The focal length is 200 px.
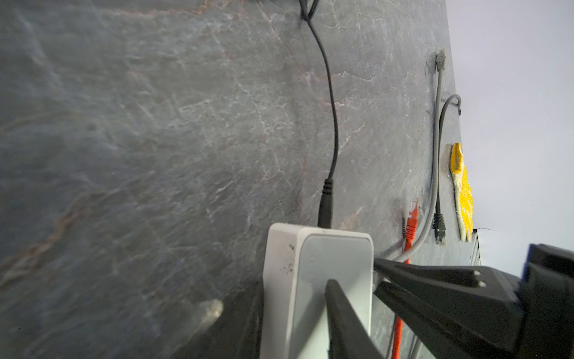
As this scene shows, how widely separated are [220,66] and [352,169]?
0.11 m

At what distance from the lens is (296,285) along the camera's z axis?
0.09 metres

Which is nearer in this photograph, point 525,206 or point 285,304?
point 285,304

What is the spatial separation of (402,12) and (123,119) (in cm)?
32.6

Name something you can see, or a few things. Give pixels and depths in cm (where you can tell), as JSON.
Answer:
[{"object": "black power lead", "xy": [325, 200]}, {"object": "switch", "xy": [309, 260], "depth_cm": 9.1}]

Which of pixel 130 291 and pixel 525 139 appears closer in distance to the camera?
pixel 130 291

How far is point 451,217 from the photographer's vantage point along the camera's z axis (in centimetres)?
37.7

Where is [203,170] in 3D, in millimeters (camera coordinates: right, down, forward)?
(-35, -4, 86)

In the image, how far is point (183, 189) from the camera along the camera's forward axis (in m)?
0.08

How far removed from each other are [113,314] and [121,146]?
0.05m

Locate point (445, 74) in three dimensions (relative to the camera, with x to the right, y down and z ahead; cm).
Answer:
(32.4, -20.0, 41.2)

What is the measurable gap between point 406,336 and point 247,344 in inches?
9.06

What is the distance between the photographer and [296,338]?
0.277ft

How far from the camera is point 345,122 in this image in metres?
0.16

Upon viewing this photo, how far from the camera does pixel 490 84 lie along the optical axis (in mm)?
473

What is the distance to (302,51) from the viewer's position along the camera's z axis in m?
0.13

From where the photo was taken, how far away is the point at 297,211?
0.12 m

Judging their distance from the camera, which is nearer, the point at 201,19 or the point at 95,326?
the point at 95,326
